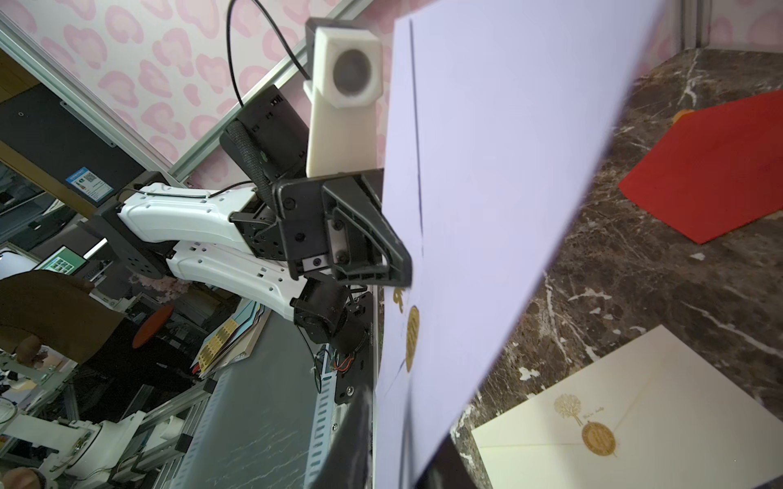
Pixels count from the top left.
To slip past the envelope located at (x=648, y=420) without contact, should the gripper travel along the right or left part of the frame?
left
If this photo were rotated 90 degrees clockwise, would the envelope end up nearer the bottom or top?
bottom
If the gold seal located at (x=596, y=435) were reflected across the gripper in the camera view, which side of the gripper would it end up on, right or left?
left
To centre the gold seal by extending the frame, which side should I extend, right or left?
right
